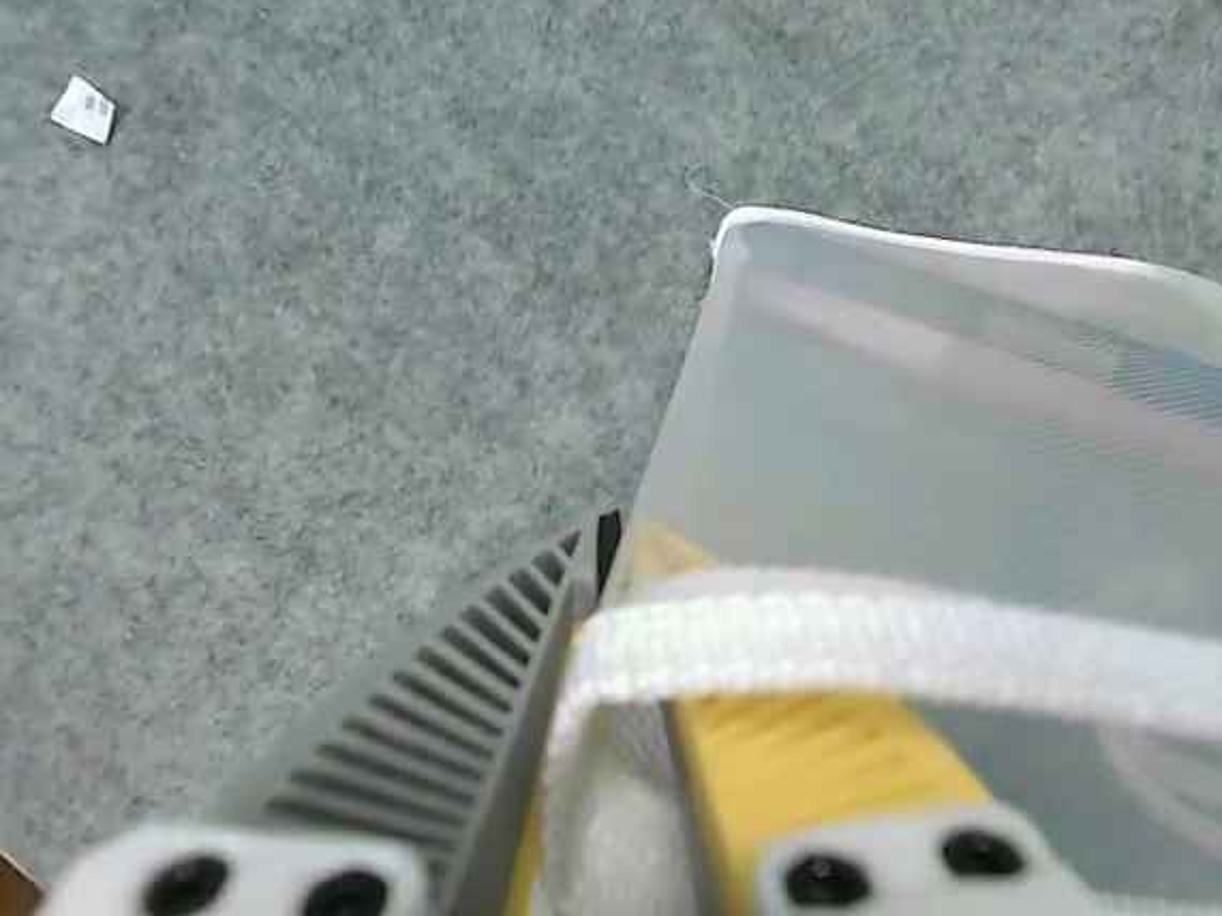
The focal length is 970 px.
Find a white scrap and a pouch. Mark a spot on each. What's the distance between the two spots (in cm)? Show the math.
White scrap: at (84, 110), depth ≈ 24.4 cm
Pouch: at (942, 405), depth ≈ 19.4 cm
Difference in the image plane ≈ 21.3 cm
Depth difference = 24.4 - 19.4 = 5.0 cm
Straight-line distance = √(difference in the image plane² + depth difference²) = √(21.3² + 5.0²) = 21.9 cm
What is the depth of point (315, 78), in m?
0.250
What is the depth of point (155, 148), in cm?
24.7
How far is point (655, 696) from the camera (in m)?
0.069
